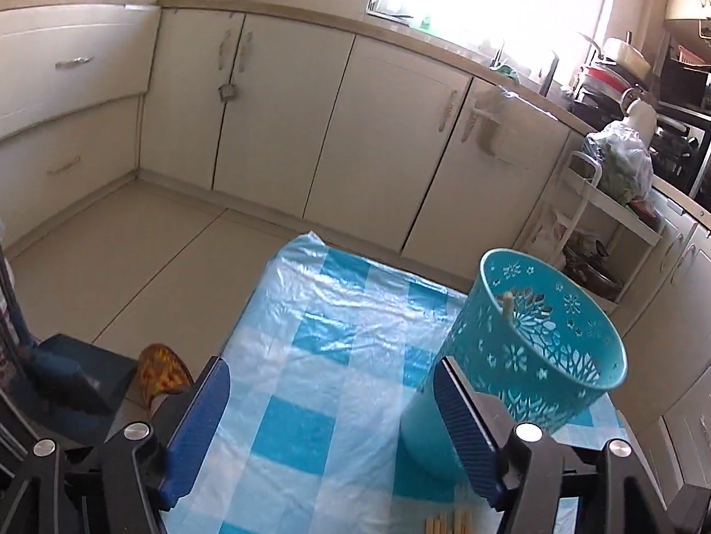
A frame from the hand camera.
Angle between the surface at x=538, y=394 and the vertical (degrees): 5
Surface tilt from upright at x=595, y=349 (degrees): 4
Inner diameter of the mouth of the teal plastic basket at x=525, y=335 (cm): 12.5
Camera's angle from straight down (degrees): 57
